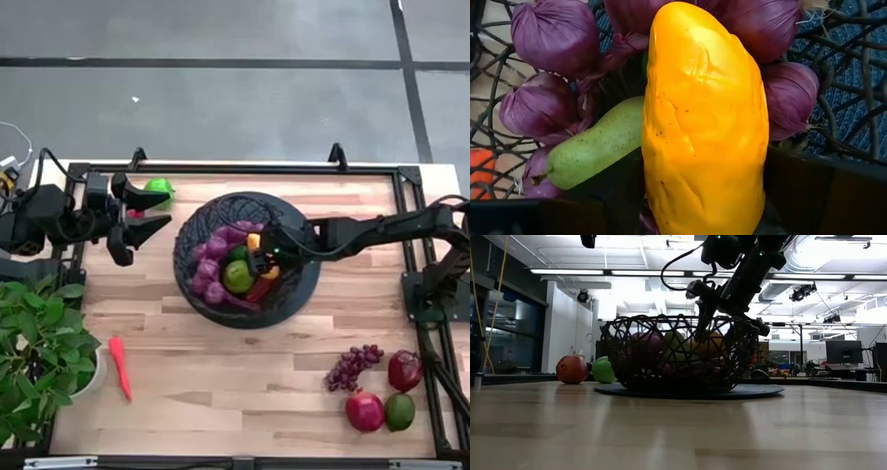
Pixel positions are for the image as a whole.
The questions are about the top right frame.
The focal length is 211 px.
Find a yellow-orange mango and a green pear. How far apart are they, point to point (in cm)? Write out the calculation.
Yellow-orange mango: at (705, 118), depth ≈ 7.7 cm
Green pear: at (593, 150), depth ≈ 11.4 cm
Difference across the image ≈ 5.9 cm
Depth difference = 11.4 − 7.7 = 3.7 cm
Straight-line distance = √(difference across the image² + depth difference²) = √(5.9² + 3.7²) = 7.0 cm
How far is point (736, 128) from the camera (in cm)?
8.0
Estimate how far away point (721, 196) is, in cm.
8.0
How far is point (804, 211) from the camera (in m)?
0.070
